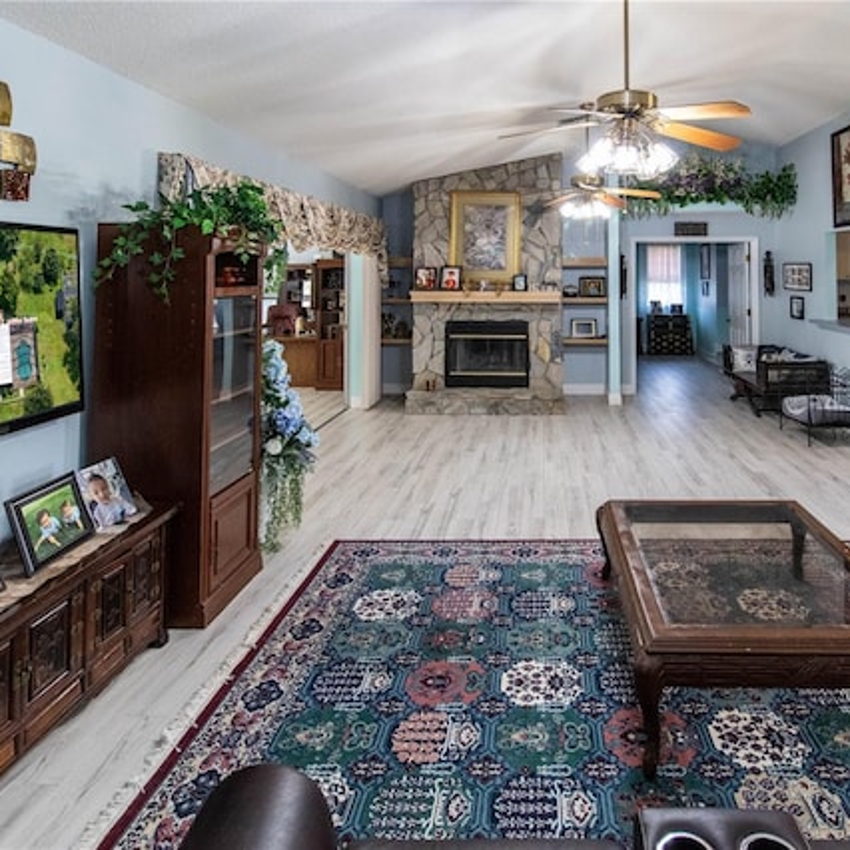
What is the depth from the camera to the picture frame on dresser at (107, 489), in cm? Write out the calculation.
Edge pixels: (95, 463), (120, 524)
Actual size across the view: about 25.2 cm
Size in pixels = sqrt((120 - 95)^2 + (524 - 463)^2) = 66 px
Focal length: about 720 px
Distance from the camera = focal length * actual size / size in pixels = 720 * 25.2 / 66 = 274.9 cm
